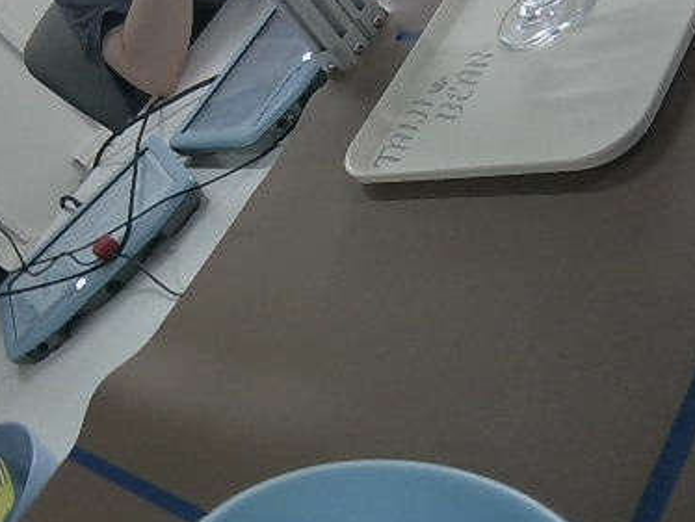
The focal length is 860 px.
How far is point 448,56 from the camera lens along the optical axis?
617 millimetres

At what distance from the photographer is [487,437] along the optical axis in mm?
377

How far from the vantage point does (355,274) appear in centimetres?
51.7

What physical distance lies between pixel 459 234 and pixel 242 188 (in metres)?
0.490

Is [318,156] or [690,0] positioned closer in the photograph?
[690,0]

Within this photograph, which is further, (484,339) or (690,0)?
(690,0)

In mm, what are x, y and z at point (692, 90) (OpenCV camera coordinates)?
(173, -86, 442)

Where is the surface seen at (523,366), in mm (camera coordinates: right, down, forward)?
(79, 48, 391)

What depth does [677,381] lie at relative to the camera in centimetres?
33.9

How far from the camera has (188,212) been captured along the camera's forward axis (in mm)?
957

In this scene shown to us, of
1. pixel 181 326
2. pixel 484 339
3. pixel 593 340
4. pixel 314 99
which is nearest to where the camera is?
pixel 593 340

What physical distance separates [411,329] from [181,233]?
54.4 centimetres

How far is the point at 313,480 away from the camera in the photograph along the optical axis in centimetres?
20.2

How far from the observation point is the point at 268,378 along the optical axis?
0.501 metres

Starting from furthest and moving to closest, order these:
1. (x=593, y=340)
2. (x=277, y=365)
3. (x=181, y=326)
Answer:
(x=181, y=326)
(x=277, y=365)
(x=593, y=340)

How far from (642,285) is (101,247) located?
0.683m

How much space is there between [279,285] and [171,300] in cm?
33.9

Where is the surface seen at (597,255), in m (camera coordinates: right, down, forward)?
(0.116, -0.003, 0.408)

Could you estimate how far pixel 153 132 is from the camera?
1186mm

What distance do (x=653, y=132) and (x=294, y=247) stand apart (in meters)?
0.240

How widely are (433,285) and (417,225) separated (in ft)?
0.181

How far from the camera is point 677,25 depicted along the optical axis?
47.8 centimetres
